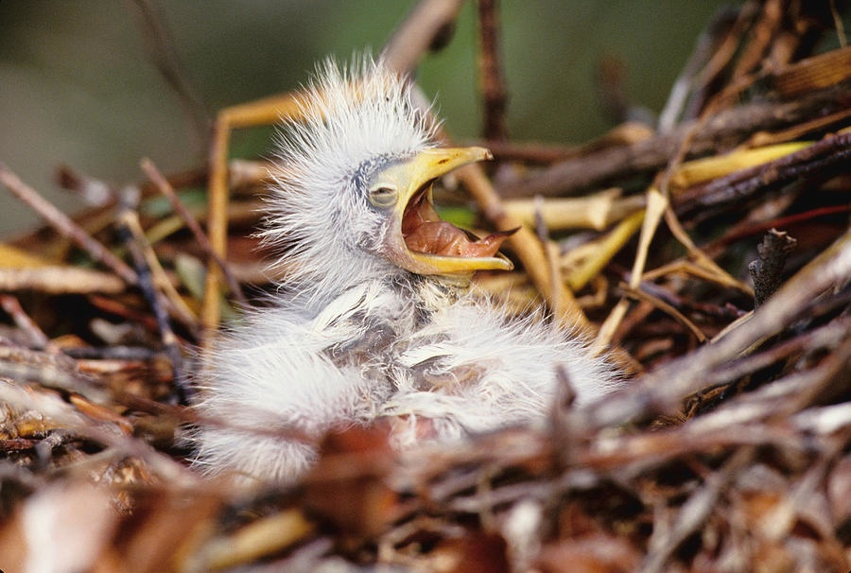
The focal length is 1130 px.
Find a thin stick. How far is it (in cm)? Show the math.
Pixel: (192, 226)
Opposite edges: (145, 158), (247, 305)
Apparent size = √((247 − 145)² + (305 − 158)²) = 179 px
Real size ≈ 5.6 cm
Depth = focal length × real size / apparent size = 1130 × 5.6 / 179 = 35.4 cm
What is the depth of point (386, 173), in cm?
31.9
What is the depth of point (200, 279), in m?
0.371
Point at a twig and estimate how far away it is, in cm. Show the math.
Pixel: (152, 295)
Opposite edges: (122, 197), (186, 399)
Apparent size = √((186 − 122)² + (399 − 197)²) = 212 px
Real size ≈ 6.5 cm
Depth = focal length × real size / apparent size = 1130 × 6.5 / 212 = 34.6 cm
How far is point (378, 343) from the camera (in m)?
0.308
